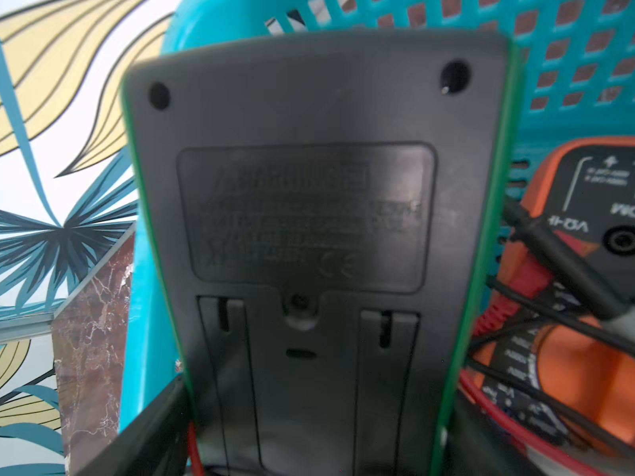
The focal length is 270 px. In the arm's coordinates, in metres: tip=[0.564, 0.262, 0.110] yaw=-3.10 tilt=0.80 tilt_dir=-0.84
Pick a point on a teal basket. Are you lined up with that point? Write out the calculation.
Teal basket: pixel (609, 55)
Going straight down, the gripper lands at: (309, 387)
Offset right in the image ≈ 0.095 m
Offset up in the image ≈ 0.107 m
Image right, in the arm's axes = (cos(yaw), sin(yaw)) = (cos(-3.10), sin(-3.10)) = (-0.999, -0.042)
Image up, in the arm's axes = (-sin(yaw), cos(yaw)) = (0.042, -0.999)
Move = offset right × image right + offset up × image up = 0.095 × (-0.999, -0.042) + 0.107 × (0.042, -0.999) = (-0.090, -0.111) m
New position = tip + move = (0.564, 0.262) + (-0.090, -0.111) = (0.474, 0.151) m
Length of the move = √((-0.090)² + (-0.111)²) = 0.143 m
Lined up (within 0.02 m)? 0.143 ≥ 0.02, so no
